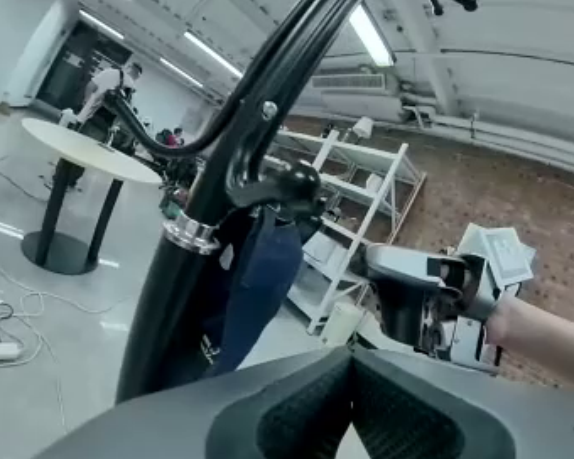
1. How far is the spot at pixel x=443, y=154 from the spot at pixel x=340, y=294?
A) 2.96m
B) 1.94m
B
2. For the spot at pixel x=468, y=139 and the cap at x=250, y=287, how much farther from the camera is the first?
A) 1.82m
B) 0.83m
A
3. Give an estimate of the distance between the cap at x=250, y=287 and the spot at pixel x=468, y=139.
A) 2.78m
B) 5.18m
A
4. Using depth, how far is the spot at pixel x=441, y=211 from the spot at pixel x=181, y=71?
A) 3.15m
B) 10.43m
C) 5.73m
C
